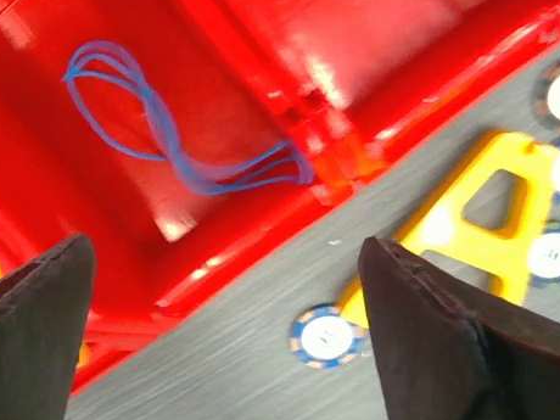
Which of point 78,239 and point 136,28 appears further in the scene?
point 136,28

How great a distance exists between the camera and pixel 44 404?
0.11 m

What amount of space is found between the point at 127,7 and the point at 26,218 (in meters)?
0.11

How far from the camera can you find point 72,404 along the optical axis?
12.23 inches

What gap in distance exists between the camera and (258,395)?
0.32 m

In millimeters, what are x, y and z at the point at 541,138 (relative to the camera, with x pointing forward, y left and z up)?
(280, -135, 38)

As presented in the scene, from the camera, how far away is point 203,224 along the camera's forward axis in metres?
0.27

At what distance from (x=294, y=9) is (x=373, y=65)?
48mm

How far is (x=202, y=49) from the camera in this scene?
25.1 cm

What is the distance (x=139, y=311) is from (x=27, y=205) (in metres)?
0.07

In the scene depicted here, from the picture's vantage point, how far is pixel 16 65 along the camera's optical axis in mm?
244

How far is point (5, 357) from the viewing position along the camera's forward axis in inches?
3.42

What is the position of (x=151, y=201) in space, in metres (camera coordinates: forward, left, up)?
(0.272, 0.067, 0.005)

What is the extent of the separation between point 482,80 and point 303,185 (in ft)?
0.29

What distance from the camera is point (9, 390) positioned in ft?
0.29

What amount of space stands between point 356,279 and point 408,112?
107 mm

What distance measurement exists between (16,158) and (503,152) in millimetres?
230

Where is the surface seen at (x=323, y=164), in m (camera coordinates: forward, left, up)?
(0.201, -0.016, 0.017)

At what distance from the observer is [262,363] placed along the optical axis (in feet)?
1.02

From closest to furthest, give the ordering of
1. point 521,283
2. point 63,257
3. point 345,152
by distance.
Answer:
point 63,257 < point 345,152 < point 521,283

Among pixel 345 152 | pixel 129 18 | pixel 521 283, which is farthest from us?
pixel 521 283

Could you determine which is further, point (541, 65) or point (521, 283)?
point (521, 283)

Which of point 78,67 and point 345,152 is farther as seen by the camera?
point 78,67
